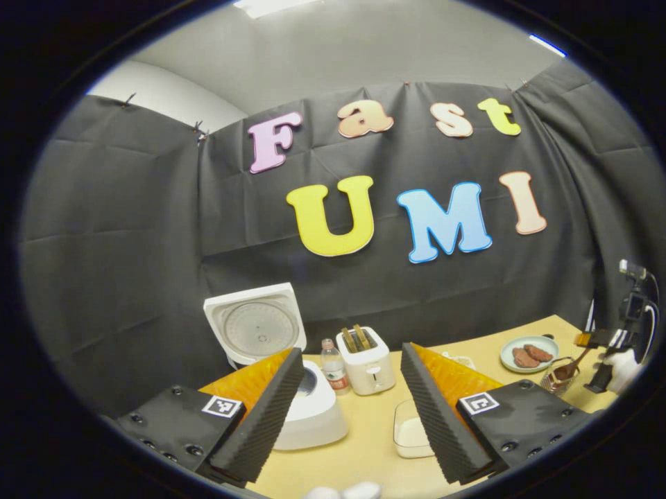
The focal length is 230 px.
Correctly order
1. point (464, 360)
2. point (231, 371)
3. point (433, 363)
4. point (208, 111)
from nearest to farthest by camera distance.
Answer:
point (433, 363) < point (464, 360) < point (231, 371) < point (208, 111)

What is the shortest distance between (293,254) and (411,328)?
59.1 centimetres

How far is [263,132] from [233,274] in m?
0.801

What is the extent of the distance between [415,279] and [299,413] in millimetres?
666

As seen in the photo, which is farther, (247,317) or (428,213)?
(428,213)

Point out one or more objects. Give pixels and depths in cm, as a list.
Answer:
- rice cooker [266, 332]: 56.1 cm

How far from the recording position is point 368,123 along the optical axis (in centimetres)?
81.7

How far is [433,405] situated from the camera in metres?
0.069

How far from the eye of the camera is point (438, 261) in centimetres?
77.0

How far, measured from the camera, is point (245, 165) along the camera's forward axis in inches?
37.41

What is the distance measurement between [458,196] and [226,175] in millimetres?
1062

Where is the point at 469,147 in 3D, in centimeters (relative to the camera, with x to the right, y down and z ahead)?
(55.9, -49.0, 70.6)

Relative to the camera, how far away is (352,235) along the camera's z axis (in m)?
0.837

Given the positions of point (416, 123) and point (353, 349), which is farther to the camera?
point (416, 123)

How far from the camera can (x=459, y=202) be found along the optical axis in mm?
730

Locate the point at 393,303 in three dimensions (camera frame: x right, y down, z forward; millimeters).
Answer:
(236, 243, 821)

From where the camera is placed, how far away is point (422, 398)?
84 mm

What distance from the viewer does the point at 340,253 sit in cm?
85.1
